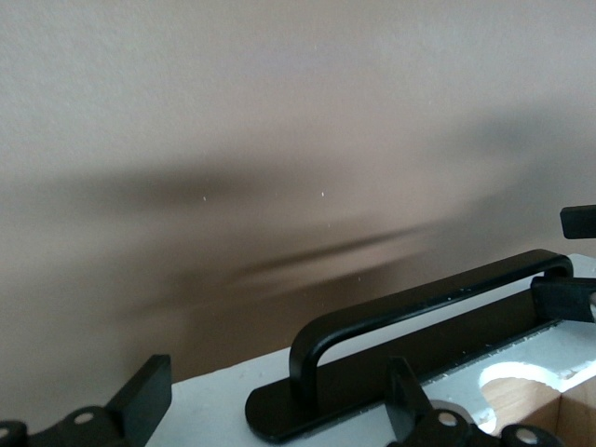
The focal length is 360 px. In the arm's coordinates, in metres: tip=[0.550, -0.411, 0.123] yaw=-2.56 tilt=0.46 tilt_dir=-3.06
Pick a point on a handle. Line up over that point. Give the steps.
Handle: at (419, 299)
Going straight down, the gripper lands at: (278, 363)
Gap right in the picture ≈ 0.066 m
Gap up in the picture ≈ 0.025 m
Picture right, in the arm's axes = (cos(yaw), sin(yaw)) = (cos(-2.56), sin(-2.56)) = (-0.836, -0.549)
Picture up, in the arm's axes = (-sin(yaw), cos(yaw)) = (0.549, -0.836)
Move = gap right · picture right + gap up · picture up = 0.066 · (-0.836, -0.549) + 0.025 · (0.549, -0.836) = (-0.041, -0.057) m
Goal = tip + move = (0.550, -0.411) + (-0.041, -0.057) = (0.509, -0.468) m
Length of the move = √((-0.041)² + (-0.057)²) = 0.070 m
Lined up already (within 0.02 m)? 0.070 ≥ 0.02, so no
